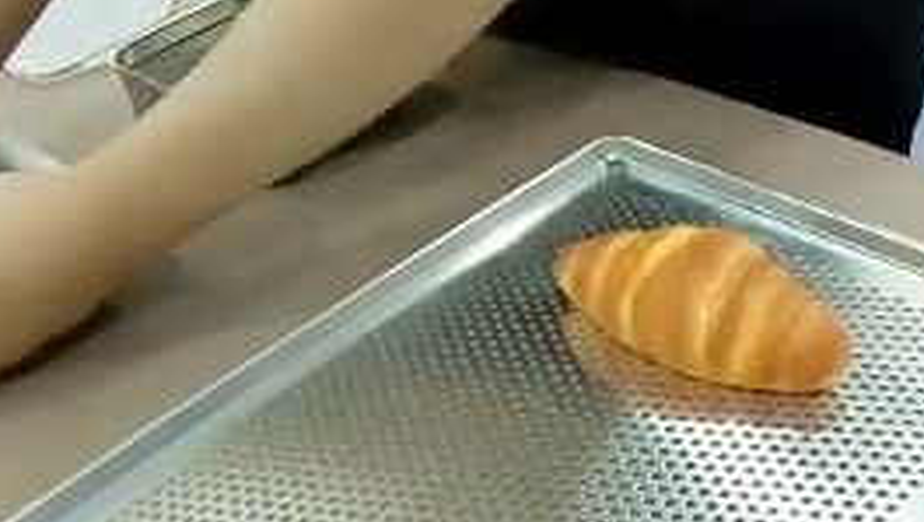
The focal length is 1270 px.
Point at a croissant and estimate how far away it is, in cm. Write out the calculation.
Location: (691, 299)
Edge pixels: (681, 368), (735, 232)
Size in the image = sqrt((735 - 681)**2 + (368 - 232)**2) = 146 px
True size ~ 6.4 cm
Depth = focal length * true size / size in the image = 1270 * 6.4 / 146 = 55.7 cm
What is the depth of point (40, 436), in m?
0.58
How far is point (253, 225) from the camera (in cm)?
70.0
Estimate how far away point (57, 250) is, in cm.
56.2
